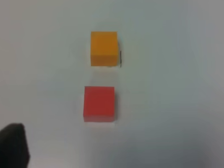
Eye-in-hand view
Before the grasp: does the red block near 99,103 fit within a 0.055 m grip aperture? Answer yes or no.
Answer:
Yes.
please estimate depth for the red block near 99,103
In m, please.
Answer:
0.329 m.
I'd like to know the width of the orange block near 103,48. In m, please.
Answer:
0.040 m.
